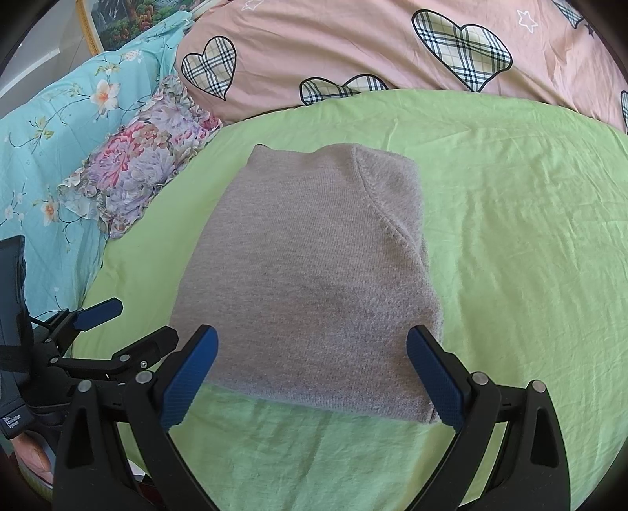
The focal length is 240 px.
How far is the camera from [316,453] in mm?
129

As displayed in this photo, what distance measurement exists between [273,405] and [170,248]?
292mm

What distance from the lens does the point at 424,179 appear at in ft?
0.90

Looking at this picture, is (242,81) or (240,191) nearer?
(240,191)

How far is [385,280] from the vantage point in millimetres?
155

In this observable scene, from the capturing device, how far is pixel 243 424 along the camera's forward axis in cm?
15.3

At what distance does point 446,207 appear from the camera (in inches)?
9.52

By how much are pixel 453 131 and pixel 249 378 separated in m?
0.42

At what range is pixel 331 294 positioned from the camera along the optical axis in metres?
0.16

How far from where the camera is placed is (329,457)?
12.5 cm

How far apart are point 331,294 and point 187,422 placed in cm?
17.5

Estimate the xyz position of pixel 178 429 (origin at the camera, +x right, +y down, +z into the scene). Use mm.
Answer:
(-121, 155, 155)

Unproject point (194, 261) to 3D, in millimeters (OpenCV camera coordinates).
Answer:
(-112, 2, 212)

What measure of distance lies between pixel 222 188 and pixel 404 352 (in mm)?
377

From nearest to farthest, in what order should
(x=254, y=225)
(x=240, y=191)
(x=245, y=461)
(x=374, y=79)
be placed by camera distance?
(x=245, y=461)
(x=254, y=225)
(x=240, y=191)
(x=374, y=79)

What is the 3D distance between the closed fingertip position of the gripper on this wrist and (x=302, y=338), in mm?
29

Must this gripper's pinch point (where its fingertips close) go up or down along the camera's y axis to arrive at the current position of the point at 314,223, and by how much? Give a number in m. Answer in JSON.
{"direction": "up", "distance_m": 0.065}

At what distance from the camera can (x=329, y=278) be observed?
163 mm

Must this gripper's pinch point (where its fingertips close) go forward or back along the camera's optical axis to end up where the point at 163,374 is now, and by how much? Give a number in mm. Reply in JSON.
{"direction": "back", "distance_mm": 62}

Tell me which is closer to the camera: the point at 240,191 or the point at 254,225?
the point at 254,225

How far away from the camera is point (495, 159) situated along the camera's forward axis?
24.9 cm

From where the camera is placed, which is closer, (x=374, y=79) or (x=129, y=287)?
(x=129, y=287)

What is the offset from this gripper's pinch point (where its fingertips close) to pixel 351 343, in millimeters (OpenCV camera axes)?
(25, 18, 17)

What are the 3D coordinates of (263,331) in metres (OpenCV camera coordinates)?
(-0.033, 0.051, 0.161)

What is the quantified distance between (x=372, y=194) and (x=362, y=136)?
0.652 ft

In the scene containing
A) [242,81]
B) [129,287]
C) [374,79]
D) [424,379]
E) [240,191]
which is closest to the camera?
[424,379]

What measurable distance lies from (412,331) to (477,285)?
0.390ft
